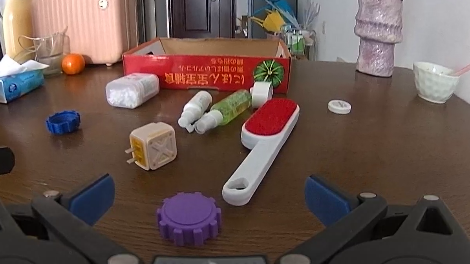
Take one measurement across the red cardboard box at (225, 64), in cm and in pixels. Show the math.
Real span ≈ 32.2 cm
Edge pixels: (122, 61), (290, 66)
Span in pixels = √((290 − 122)² + (66 − 61)²) = 168 px
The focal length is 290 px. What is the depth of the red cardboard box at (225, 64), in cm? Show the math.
Distance = focal length × real span / span in pixels = 290 × 32.2 / 168 = 55.6 cm
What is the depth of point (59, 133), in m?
0.392
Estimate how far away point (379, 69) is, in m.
0.659
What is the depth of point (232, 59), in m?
0.525
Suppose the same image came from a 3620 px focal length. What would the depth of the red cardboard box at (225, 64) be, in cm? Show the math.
Distance = focal length × real span / span in pixels = 3620 × 32.2 / 168 = 693.8 cm
